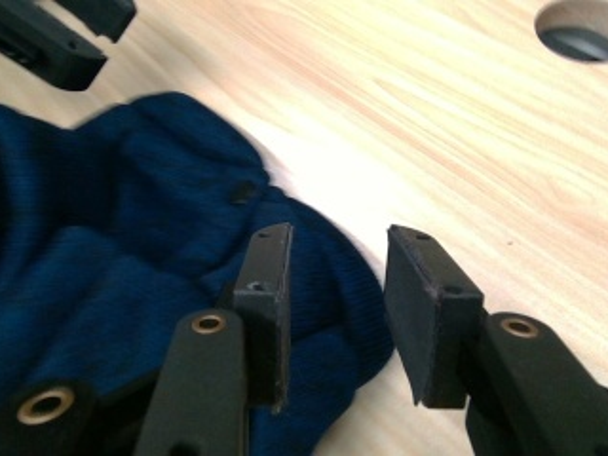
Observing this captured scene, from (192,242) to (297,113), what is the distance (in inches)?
3.51

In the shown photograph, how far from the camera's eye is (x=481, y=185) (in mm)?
183

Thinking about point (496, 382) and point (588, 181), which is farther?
point (588, 181)

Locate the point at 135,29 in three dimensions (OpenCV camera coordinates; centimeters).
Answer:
(-10.6, -12.5, 25.5)

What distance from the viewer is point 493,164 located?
187 millimetres

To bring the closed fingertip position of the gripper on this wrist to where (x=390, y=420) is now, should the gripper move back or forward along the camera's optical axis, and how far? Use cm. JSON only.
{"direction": "forward", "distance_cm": 3.6}

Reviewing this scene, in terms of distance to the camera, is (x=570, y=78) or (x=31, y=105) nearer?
(x=570, y=78)

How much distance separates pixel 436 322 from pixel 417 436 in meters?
0.095

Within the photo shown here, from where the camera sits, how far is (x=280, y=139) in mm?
206

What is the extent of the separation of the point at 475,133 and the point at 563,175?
0.135 feet

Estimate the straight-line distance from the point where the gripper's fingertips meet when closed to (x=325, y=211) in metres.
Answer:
0.075

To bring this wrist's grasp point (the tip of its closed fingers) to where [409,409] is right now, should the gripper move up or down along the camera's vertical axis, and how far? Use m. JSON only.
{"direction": "down", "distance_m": 0.057}

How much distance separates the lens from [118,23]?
174 millimetres

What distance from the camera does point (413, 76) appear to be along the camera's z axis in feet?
0.701

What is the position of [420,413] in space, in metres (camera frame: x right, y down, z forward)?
(0.042, 0.067, 0.148)

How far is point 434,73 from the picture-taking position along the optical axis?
0.700ft

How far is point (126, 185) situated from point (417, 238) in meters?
0.136

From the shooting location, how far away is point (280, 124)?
0.210 m

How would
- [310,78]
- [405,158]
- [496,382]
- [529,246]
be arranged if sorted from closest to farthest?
1. [496,382]
2. [529,246]
3. [405,158]
4. [310,78]

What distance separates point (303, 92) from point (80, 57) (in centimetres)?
10.8

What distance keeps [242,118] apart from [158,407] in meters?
0.183

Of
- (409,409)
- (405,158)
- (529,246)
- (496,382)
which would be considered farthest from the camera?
(405,158)

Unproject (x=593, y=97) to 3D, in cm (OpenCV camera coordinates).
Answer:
(13.7, -6.2, 19.7)

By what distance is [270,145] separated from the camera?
0.205 meters

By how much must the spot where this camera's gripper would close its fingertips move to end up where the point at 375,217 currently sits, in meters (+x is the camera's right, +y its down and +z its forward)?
(0.024, -0.013, 0.070)

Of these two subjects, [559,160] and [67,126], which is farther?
[67,126]

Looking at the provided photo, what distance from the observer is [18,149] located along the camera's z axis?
14.8cm
